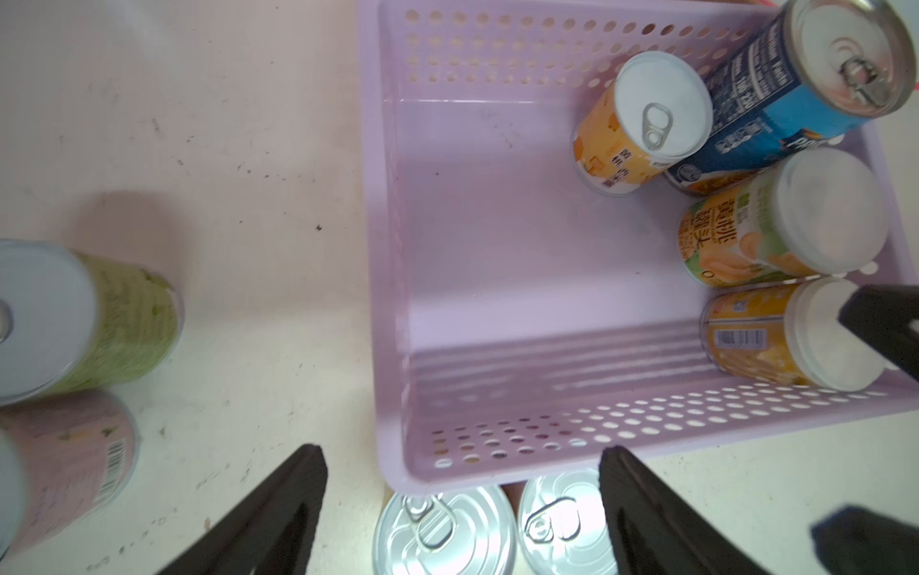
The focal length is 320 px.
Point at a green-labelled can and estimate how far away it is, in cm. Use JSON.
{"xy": [124, 324], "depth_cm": 17.3}
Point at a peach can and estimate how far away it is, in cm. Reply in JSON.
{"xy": [720, 245], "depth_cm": 24.1}
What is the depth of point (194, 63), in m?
0.245
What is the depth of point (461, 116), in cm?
26.7
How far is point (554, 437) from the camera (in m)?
0.186
